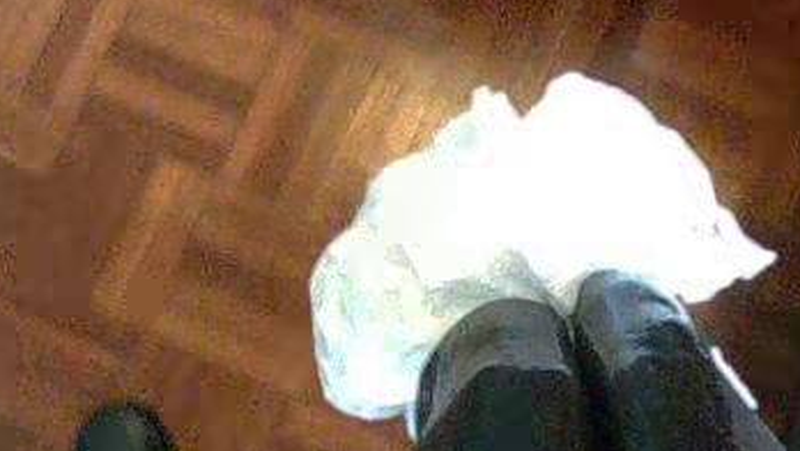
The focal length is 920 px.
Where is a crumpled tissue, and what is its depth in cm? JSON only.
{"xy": [506, 219], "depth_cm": 10.5}
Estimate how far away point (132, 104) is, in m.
0.691
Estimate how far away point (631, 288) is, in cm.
9.2
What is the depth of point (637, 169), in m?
0.110
